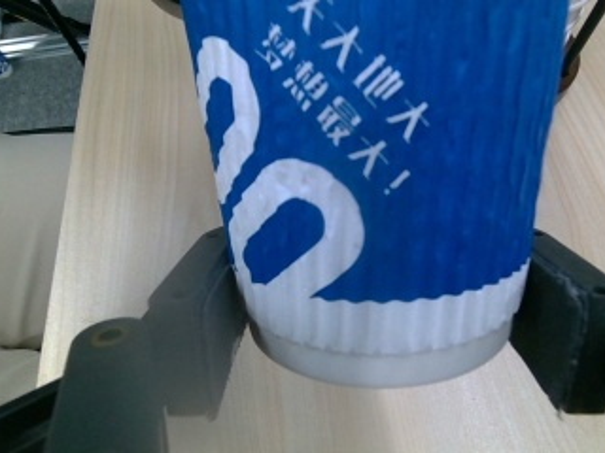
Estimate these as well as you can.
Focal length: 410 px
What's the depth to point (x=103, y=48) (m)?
0.290 m
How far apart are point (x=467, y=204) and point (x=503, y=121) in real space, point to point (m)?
0.013 m
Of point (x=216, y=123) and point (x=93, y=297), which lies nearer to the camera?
point (x=216, y=123)
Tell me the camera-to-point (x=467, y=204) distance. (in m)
0.060 m
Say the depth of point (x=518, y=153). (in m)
0.059 m
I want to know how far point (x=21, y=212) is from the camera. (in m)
0.334 m
